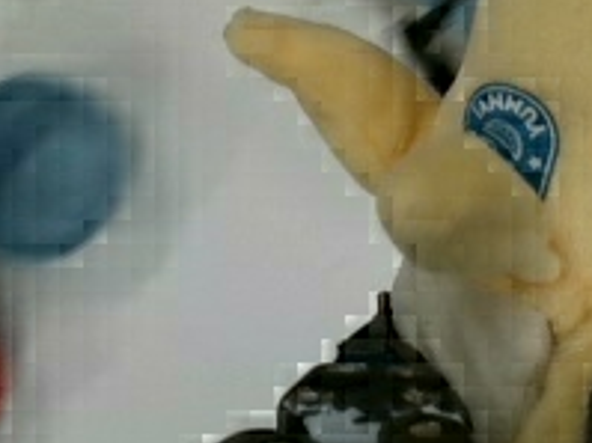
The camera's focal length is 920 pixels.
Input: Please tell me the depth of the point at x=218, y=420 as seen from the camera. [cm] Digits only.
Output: 55.2
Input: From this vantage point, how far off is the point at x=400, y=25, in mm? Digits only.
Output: 550
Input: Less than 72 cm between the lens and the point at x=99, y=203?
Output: Yes.
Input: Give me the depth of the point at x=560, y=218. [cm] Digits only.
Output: 15.5
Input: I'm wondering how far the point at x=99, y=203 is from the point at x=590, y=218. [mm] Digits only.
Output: 428
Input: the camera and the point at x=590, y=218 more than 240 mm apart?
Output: No.
